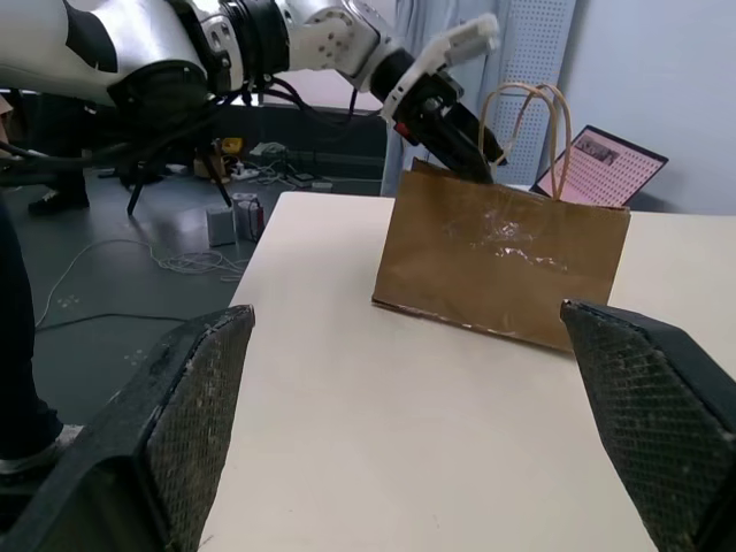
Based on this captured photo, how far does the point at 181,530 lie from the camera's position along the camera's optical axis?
65 mm

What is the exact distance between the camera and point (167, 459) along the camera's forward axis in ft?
0.202

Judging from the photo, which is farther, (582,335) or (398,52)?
(398,52)

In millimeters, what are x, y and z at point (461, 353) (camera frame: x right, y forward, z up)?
(83, 380, -66)

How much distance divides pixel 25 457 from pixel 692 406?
3.965 ft

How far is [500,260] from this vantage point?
1.286ft

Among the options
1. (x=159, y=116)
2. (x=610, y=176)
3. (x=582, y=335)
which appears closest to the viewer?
(x=582, y=335)

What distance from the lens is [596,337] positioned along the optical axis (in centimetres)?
8.9

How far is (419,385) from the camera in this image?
345 millimetres

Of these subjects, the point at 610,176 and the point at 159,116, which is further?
the point at 610,176

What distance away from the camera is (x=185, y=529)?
0.218ft

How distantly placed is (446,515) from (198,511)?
0.713 ft

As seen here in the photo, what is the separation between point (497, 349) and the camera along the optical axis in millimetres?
389

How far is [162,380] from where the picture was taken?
66 mm

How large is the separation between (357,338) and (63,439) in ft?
3.101

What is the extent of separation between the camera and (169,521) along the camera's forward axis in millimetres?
62

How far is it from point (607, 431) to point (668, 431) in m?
0.017

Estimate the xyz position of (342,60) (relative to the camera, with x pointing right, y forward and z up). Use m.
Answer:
(-0.017, 0.391, 0.186)

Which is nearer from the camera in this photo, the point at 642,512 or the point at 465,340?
the point at 642,512

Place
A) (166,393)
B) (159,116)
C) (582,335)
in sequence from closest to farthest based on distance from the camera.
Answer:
1. (166,393)
2. (582,335)
3. (159,116)

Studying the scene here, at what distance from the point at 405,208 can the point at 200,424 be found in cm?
35.3

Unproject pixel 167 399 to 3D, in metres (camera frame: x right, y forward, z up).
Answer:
(-0.027, 0.063, -0.017)
